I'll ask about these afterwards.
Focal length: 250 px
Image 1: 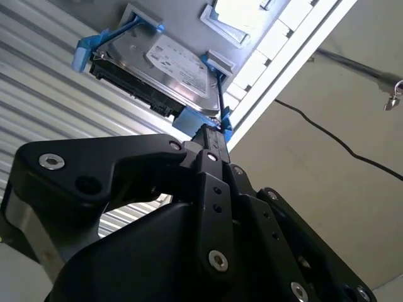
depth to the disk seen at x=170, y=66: 20.6 cm.
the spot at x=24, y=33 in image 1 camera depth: 30.0 cm.
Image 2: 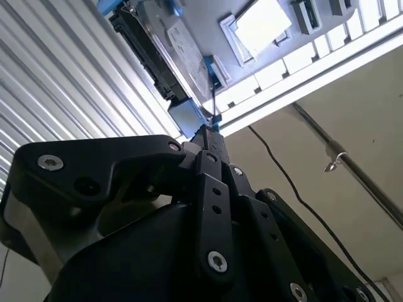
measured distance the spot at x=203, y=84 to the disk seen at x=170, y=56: 6.4 cm.
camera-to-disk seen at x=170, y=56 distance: 16.4 cm.
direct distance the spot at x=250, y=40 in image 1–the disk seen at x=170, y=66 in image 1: 13.4 cm.
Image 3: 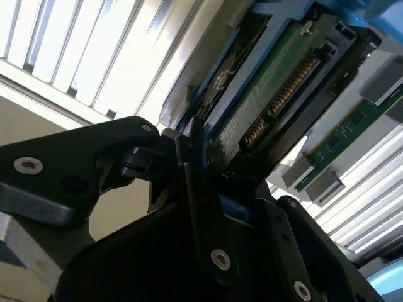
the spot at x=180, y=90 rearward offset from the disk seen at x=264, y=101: 12.9 cm.
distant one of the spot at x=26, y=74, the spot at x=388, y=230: The spot at x=388, y=230.
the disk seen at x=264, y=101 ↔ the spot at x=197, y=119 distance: 5.6 cm.
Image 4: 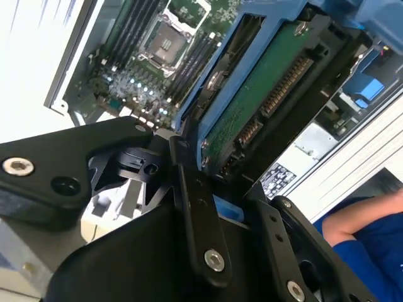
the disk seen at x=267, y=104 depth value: 10.1 cm.
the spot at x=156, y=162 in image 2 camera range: 10.2 cm.
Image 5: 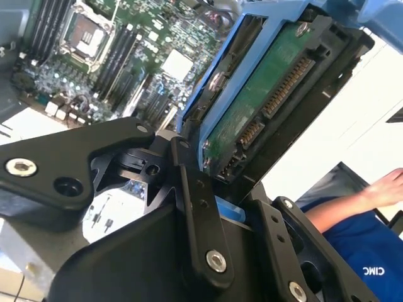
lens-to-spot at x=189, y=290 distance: 6.2 cm.
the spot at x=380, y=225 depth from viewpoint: 99.9 cm.
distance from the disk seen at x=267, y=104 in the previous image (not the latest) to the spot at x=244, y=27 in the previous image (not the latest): 7.1 cm.
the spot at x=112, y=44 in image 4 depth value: 46.2 cm.
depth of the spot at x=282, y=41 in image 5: 10.3 cm.
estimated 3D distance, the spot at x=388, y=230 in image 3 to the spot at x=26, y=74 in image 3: 46.5 cm.
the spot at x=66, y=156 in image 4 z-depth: 7.6 cm.
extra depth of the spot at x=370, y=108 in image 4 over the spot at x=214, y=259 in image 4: 30.9 cm.
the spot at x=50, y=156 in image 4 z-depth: 7.3 cm.
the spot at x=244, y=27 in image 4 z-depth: 14.7 cm.
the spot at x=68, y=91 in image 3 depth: 24.7 cm.
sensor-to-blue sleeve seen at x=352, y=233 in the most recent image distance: 97.6 cm.
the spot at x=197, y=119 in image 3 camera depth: 15.1 cm.
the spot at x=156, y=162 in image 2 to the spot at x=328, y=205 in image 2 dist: 161.2 cm.
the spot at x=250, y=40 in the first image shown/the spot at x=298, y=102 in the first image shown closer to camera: The spot at x=250, y=40 in the first image shown.
